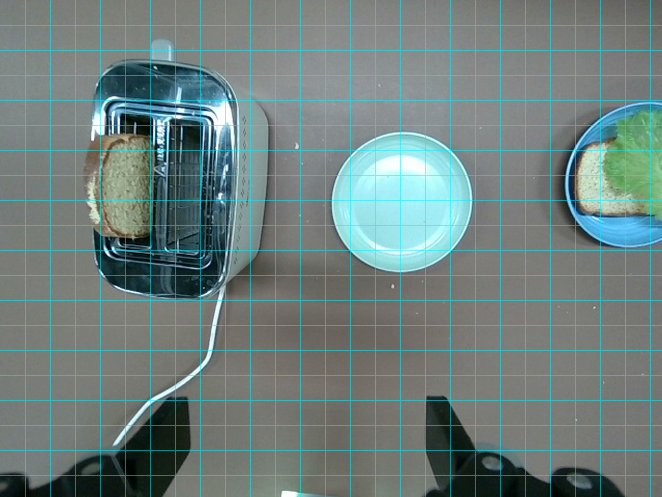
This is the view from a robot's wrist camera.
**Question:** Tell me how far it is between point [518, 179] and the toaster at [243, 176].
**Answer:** 39.4 centimetres

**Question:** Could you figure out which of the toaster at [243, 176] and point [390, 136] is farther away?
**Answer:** point [390, 136]

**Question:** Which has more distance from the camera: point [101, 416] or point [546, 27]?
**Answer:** point [101, 416]

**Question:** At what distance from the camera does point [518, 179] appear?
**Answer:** 58.1 centimetres

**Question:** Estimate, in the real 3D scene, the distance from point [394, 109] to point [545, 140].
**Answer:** 22.1 centimetres

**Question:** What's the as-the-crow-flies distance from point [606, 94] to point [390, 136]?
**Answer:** 30.9 centimetres

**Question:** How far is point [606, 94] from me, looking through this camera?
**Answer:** 55.5 centimetres

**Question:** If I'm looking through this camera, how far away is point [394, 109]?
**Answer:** 56.8 centimetres

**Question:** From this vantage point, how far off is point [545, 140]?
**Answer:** 56.9 centimetres

